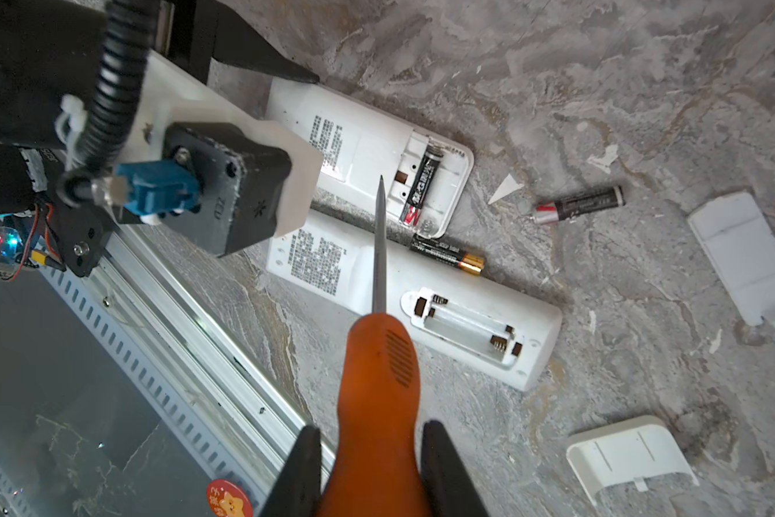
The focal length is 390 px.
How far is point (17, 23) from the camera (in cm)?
13.6
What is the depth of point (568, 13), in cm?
18.7
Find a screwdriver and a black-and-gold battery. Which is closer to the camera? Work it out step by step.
Screwdriver: at (373, 511), depth ≈ 6.3 cm
Black-and-gold battery: at (442, 251), depth ≈ 22.7 cm
Compare the depths: 6.3 < 22.7
Answer: screwdriver
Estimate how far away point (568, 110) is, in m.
0.196
